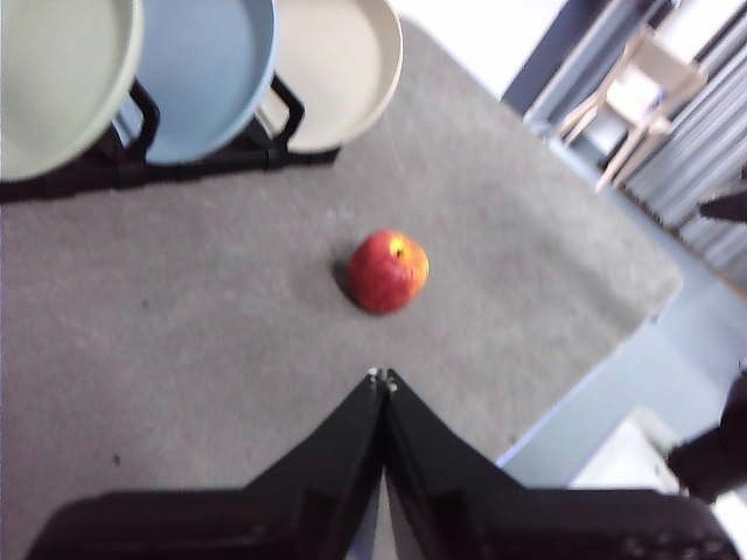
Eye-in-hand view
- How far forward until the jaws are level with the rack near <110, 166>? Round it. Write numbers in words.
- Thirty-five centimetres
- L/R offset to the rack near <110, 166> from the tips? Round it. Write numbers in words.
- Twenty-three centimetres left
